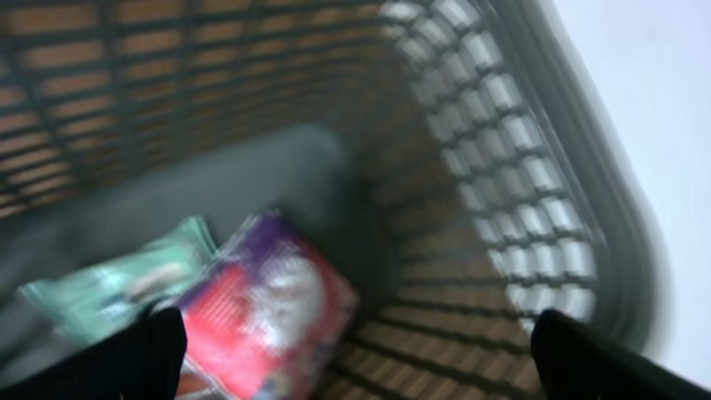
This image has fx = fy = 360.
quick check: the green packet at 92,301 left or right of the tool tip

left

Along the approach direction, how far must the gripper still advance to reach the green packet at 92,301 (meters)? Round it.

0.13

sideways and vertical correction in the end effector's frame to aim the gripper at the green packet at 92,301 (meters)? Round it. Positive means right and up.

-0.19, -0.11

